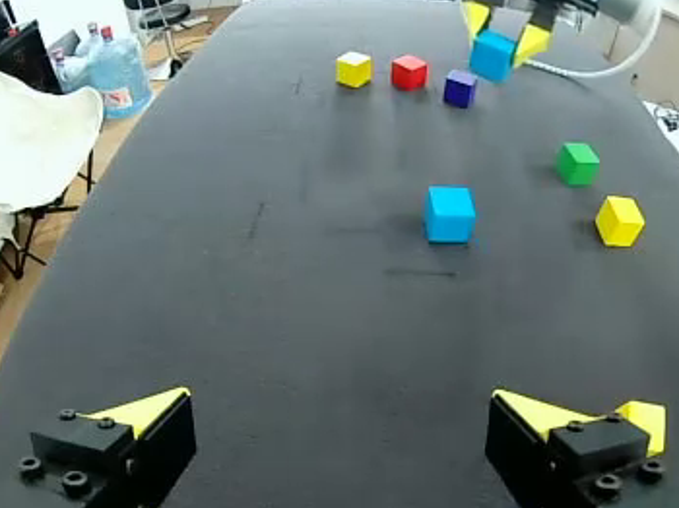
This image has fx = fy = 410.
The yellow cube at (619,220) and the blue cube at (447,210): distance, in millimeters? Tell me briefly.
=> distance from the yellow cube at (619,220) to the blue cube at (447,210) is roughly 151 millimetres
Please work out how wide the blue cube at (447,210) is. Give it in millimeters. Tell me briefly.
=> Width-wise, the blue cube at (447,210) comes in at 35 millimetres.
What depth would a depth sensor at the camera report for the yellow cube at (619,220), in millimeters? Tell me briefly.
=> The yellow cube at (619,220) has a depth from the camera of 275 millimetres.
